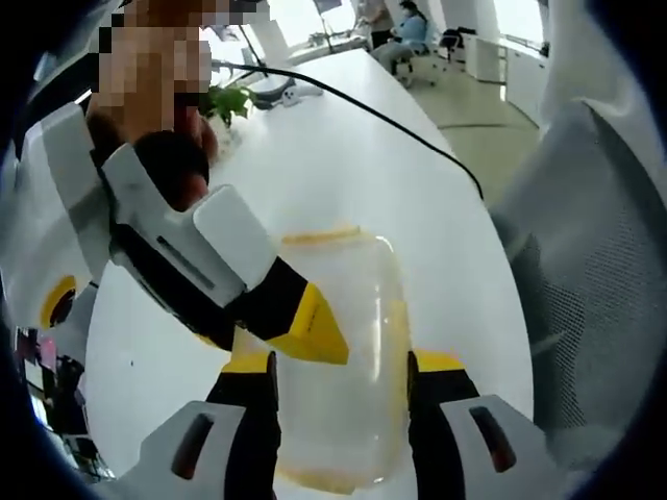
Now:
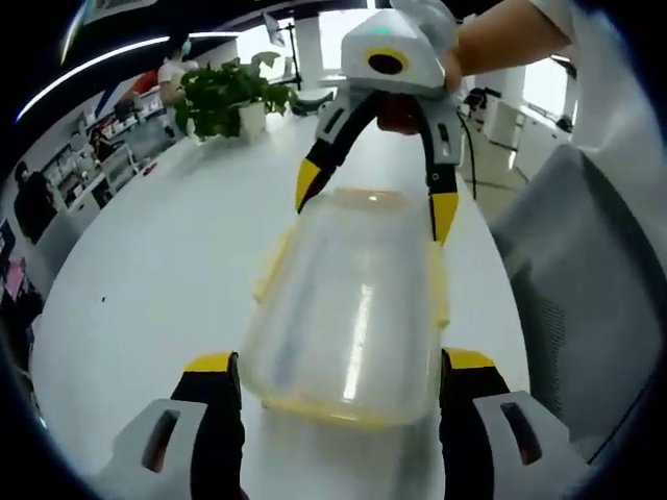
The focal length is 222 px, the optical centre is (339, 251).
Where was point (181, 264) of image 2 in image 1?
hidden
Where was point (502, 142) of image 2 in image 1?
[489, 78]
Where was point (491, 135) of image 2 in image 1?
[476, 74]
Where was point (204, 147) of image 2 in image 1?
hidden
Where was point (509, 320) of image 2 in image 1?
[513, 333]
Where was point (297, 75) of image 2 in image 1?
[259, 62]
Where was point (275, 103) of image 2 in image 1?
[233, 111]
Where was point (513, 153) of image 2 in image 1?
[502, 87]
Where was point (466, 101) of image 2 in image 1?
[442, 44]
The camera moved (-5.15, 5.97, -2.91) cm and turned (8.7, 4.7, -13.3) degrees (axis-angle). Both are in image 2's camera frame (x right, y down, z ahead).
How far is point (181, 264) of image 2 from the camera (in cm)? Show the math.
In image 1: hidden, so can't triangulate
Depth by eye ≈ 25.3 cm
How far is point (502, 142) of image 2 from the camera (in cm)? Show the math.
In image 1: (489, 78)
Lens distortion: too large to triangulate
Depth by eye ≈ 242.9 cm
